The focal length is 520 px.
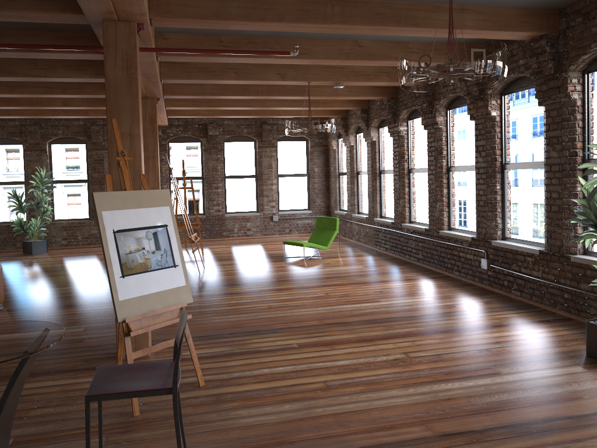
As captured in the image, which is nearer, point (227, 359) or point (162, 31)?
point (227, 359)

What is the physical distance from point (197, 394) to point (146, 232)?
4.27 ft

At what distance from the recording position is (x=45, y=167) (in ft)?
42.9

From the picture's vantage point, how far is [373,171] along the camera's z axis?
11423 mm

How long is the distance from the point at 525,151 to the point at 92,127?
10433 mm

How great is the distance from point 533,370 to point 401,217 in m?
5.92

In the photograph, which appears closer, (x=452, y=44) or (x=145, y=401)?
(x=452, y=44)

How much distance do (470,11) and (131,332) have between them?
14.9 feet

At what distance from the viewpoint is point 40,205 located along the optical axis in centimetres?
1270

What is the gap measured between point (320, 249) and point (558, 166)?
643cm

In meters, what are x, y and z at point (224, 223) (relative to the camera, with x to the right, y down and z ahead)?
(-2.03, 0.63, 14.11)

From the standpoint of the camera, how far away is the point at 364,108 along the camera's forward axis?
11.4 m

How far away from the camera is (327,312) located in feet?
20.4

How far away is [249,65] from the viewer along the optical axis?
25.7 feet

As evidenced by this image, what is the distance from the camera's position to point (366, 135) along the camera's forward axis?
38.0 ft

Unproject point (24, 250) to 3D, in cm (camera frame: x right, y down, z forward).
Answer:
(-656, 121, 1236)

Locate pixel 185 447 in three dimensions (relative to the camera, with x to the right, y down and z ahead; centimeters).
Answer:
(-59, 129, 270)

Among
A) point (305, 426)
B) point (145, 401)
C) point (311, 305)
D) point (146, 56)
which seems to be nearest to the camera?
point (305, 426)

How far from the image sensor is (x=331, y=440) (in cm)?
320

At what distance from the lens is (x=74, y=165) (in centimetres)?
1338

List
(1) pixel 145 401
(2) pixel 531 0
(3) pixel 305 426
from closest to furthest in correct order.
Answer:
(3) pixel 305 426, (1) pixel 145 401, (2) pixel 531 0

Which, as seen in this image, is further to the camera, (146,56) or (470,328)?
(146,56)

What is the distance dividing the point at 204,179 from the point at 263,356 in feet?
32.0
